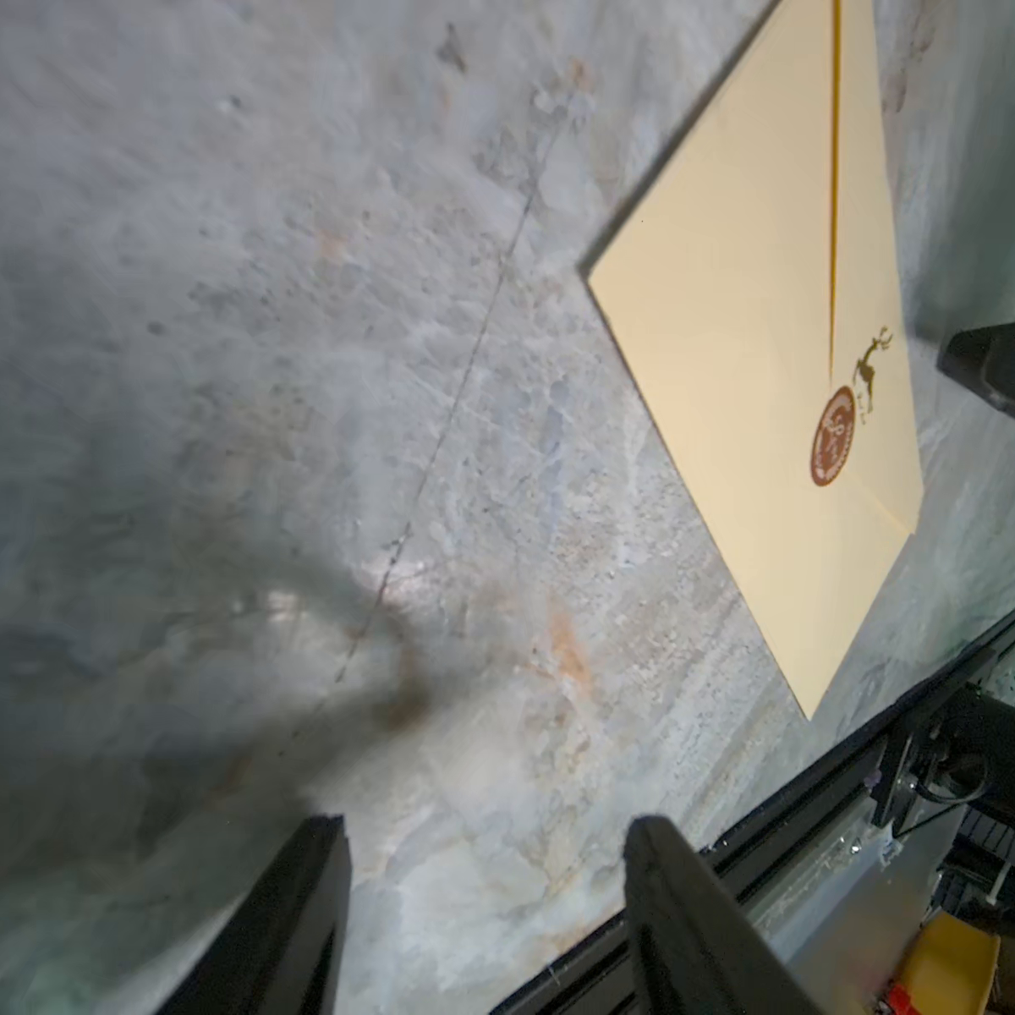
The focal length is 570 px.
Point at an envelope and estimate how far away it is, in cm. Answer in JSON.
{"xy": [742, 280], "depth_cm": 13.5}
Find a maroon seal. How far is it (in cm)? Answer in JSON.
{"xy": [837, 425], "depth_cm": 18.6}
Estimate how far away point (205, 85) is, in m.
0.064
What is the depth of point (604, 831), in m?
0.163
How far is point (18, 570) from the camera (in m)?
0.065
